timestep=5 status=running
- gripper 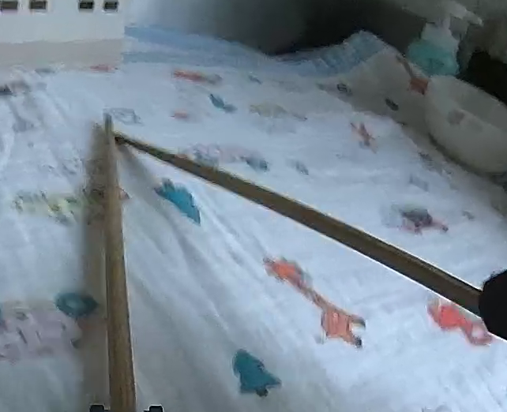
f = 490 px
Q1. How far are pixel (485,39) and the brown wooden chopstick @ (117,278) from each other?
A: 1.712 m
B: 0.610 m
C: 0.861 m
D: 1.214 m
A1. B

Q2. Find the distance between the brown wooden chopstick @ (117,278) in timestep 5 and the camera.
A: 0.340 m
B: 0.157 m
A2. B

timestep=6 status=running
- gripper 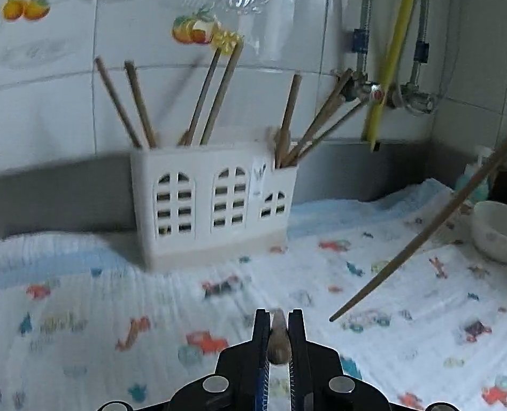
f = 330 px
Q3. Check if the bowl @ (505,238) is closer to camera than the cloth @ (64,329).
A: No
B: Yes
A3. A

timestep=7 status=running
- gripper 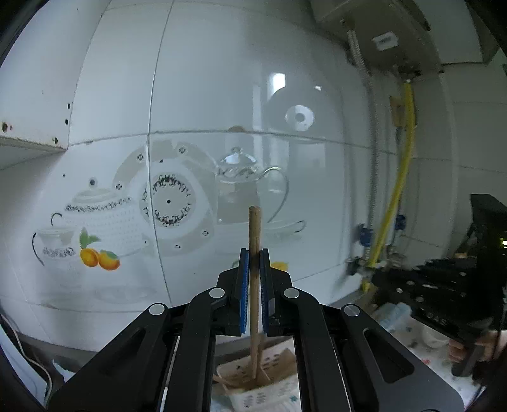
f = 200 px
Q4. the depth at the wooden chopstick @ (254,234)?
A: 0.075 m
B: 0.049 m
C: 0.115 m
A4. C

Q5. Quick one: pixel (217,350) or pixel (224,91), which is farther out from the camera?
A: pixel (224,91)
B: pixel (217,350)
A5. B

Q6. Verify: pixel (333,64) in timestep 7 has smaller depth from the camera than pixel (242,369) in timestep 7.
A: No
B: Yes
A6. A

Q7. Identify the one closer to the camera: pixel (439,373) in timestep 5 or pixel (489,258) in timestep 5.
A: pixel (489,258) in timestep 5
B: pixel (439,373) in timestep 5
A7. B

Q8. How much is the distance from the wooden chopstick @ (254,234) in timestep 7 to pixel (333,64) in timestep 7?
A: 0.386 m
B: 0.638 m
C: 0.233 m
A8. A

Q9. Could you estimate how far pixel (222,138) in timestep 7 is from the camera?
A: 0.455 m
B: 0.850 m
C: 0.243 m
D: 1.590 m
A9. C

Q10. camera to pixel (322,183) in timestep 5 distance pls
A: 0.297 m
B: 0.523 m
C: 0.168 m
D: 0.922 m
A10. A

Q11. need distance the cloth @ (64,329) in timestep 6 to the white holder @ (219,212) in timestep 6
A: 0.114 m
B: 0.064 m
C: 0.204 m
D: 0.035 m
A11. C

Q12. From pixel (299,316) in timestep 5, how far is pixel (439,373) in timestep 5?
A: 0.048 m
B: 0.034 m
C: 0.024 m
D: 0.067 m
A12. D

